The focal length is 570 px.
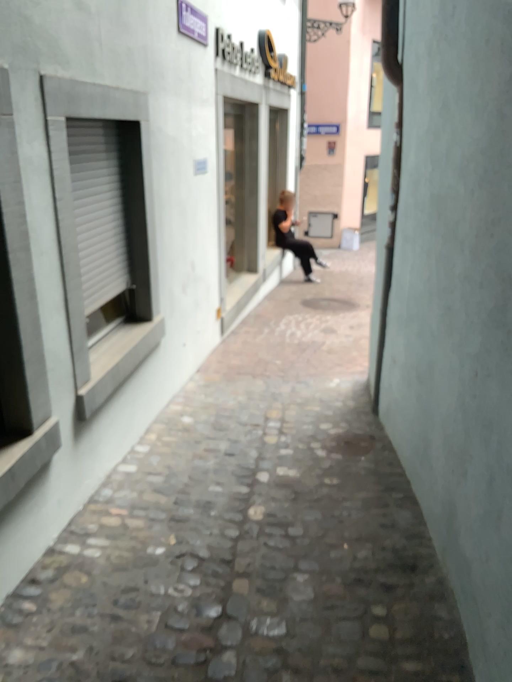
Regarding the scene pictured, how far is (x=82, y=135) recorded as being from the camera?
2701mm

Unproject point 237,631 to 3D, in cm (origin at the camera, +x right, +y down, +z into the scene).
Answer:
(-6, 104, 200)

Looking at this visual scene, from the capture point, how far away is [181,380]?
170 inches

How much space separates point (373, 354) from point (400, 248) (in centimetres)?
85

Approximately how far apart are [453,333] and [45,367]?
5.25 ft

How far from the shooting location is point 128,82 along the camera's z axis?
300cm

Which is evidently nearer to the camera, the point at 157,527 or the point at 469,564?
the point at 469,564

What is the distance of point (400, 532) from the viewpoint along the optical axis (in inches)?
99.6

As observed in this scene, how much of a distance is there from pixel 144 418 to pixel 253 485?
935mm

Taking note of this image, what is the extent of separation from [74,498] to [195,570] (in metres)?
0.71

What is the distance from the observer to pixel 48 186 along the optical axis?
7.32 ft

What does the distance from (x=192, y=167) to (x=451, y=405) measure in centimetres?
296

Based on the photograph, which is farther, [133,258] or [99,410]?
[133,258]

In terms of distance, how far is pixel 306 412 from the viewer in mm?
3869

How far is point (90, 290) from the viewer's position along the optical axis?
2891 millimetres

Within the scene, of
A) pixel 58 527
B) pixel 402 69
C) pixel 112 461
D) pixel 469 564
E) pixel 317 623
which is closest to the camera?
pixel 469 564

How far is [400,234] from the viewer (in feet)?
10.2

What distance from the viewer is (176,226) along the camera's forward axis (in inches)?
159

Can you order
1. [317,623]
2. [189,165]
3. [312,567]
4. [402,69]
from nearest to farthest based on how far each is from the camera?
1. [317,623]
2. [312,567]
3. [402,69]
4. [189,165]

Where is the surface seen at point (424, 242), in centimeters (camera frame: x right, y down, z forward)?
(76, -41, 257)

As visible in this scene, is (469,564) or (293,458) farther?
(293,458)

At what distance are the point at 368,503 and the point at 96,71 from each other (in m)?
2.39

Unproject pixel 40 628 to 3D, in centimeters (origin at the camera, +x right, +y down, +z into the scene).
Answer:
(-74, 102, 198)
